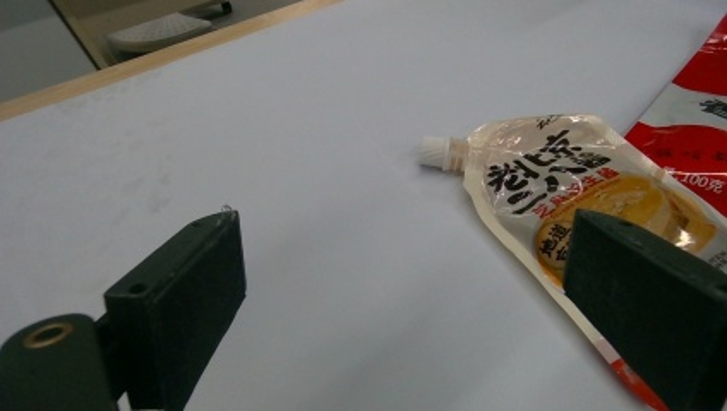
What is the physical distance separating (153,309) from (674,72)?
348 millimetres

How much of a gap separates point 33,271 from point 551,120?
0.304m

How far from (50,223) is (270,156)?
0.454ft

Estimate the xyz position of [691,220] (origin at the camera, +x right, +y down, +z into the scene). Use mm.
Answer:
(140, 6, 158)

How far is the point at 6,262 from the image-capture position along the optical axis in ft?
0.686

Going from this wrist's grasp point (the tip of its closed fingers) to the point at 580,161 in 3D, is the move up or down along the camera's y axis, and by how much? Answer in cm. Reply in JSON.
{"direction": "up", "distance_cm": 3.1}

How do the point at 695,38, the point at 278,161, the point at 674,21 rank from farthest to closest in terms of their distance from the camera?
the point at 674,21
the point at 695,38
the point at 278,161

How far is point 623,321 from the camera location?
0.077 meters

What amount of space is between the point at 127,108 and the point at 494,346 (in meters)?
0.320

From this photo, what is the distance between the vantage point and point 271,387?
15.3 cm

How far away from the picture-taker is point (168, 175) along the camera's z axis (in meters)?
0.245

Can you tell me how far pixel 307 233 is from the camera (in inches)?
8.01

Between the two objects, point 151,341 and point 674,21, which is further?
point 674,21

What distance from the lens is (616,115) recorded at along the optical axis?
0.242 meters

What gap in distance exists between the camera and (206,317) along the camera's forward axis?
76 mm

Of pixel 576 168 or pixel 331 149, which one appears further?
pixel 331 149

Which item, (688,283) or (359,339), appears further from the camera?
(359,339)

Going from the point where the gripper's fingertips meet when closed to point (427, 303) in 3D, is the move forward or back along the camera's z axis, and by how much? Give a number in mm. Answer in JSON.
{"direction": "forward", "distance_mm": 57}

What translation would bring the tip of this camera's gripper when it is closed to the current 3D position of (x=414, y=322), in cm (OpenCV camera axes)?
(1.3, 4.5, 5.1)

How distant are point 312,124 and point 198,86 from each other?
0.123m

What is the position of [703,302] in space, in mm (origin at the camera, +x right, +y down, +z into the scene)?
(55, 16, 60)

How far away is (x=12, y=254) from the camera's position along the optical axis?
0.699 ft

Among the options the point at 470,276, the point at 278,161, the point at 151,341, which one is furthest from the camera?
the point at 278,161

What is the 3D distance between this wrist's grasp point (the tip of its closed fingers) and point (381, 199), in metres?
0.101

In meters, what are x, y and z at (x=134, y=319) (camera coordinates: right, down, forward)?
(-0.037, 0.018, 0.060)

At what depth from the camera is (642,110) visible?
0.242 m
